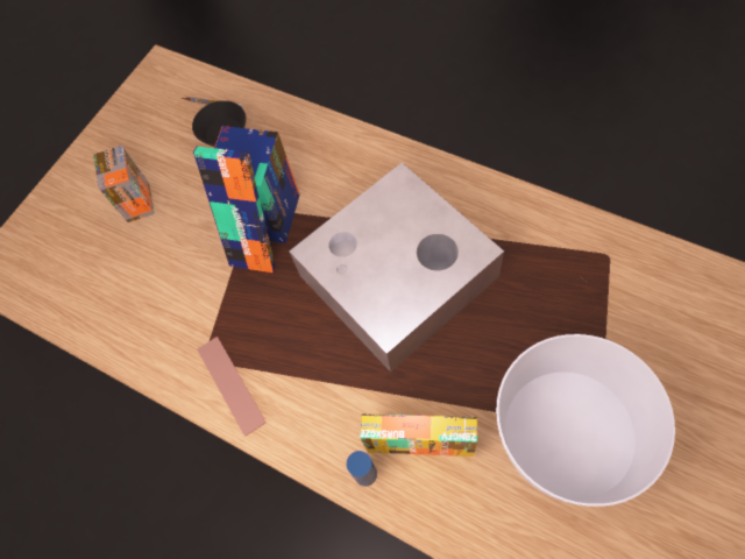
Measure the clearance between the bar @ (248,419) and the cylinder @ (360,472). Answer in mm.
133 mm.
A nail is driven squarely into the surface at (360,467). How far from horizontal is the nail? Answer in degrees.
89 degrees.
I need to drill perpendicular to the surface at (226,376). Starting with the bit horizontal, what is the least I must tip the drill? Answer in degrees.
90 degrees.
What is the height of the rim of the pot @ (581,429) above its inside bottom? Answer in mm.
91 mm.
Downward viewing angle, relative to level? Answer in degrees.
64 degrees.
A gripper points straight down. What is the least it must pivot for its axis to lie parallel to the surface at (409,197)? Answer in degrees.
90 degrees.
